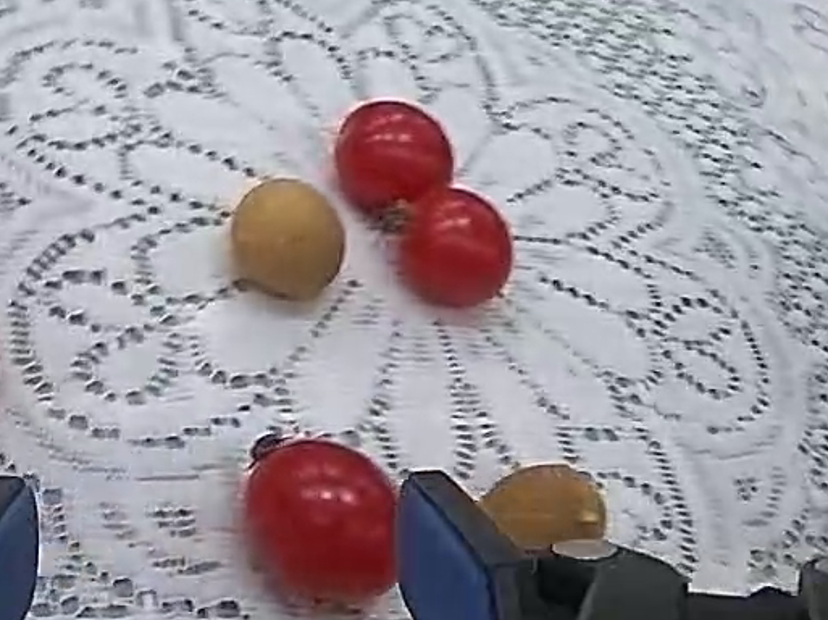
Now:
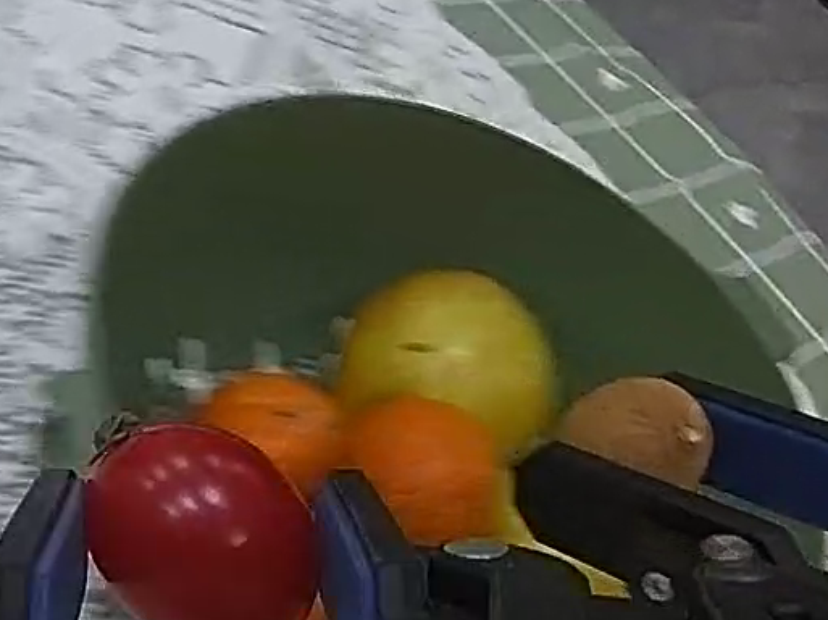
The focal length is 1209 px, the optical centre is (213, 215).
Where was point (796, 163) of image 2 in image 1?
out of view
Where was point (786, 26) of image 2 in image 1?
out of view
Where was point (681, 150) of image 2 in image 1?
out of view
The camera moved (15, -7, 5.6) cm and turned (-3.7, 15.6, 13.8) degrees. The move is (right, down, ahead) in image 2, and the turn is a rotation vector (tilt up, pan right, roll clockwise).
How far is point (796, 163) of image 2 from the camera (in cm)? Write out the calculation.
Same point in image 1: out of view, so can't triangulate
Depth ≈ 151.4 cm
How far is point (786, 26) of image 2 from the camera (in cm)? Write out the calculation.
Same point in image 1: out of view, so can't triangulate
Depth ≈ 187.9 cm
